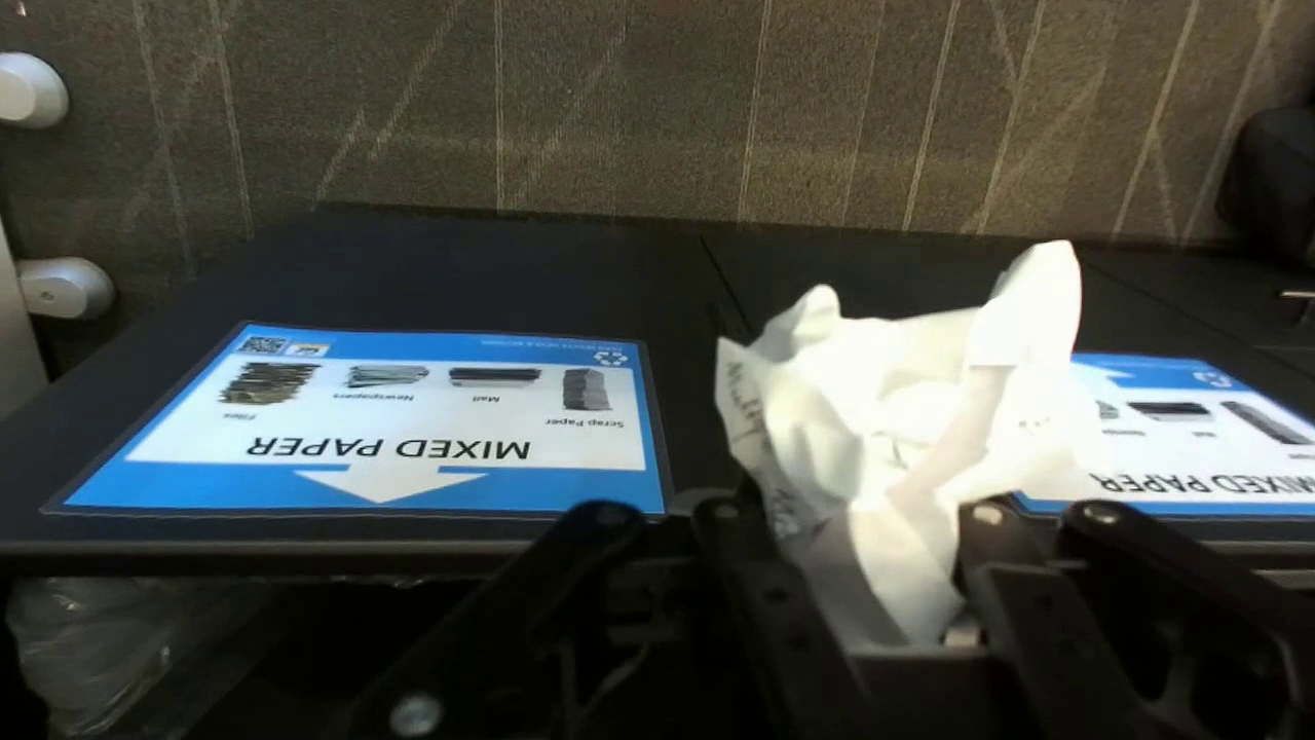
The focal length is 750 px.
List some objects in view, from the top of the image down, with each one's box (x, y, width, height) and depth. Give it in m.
1. black object: [1216, 106, 99, 161], 0.935 m
2. black object: [0, 214, 739, 362], 0.683 m
3. clear plastic bag: [6, 578, 265, 159], 0.386 m

